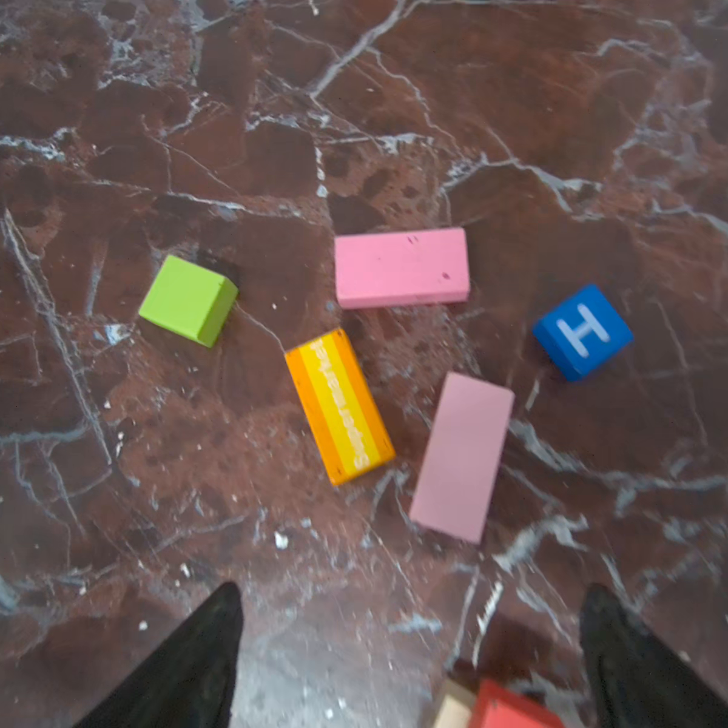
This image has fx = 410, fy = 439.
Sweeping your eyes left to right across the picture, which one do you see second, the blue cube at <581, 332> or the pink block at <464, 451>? the blue cube
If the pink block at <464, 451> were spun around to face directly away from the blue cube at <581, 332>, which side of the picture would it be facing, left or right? left
